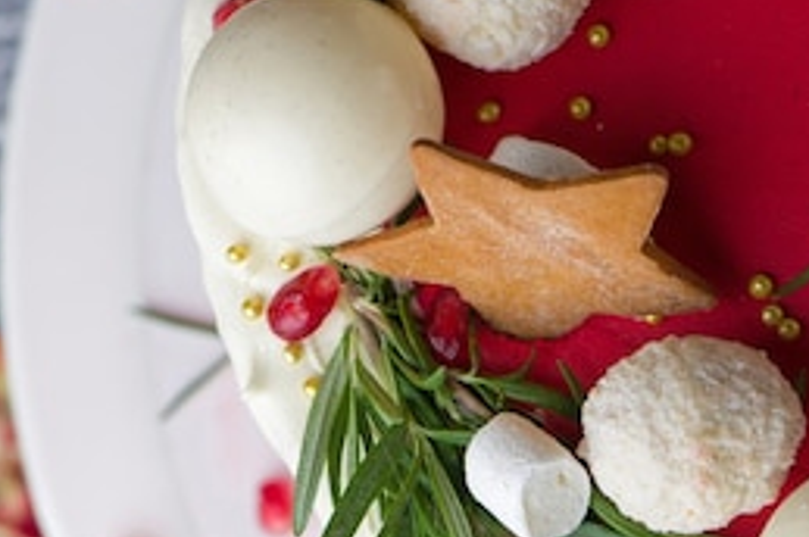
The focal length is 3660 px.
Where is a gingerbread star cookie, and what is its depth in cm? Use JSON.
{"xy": [535, 245], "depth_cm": 56.5}
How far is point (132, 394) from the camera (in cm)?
70.5
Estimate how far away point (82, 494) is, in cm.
70.4
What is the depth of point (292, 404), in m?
0.597
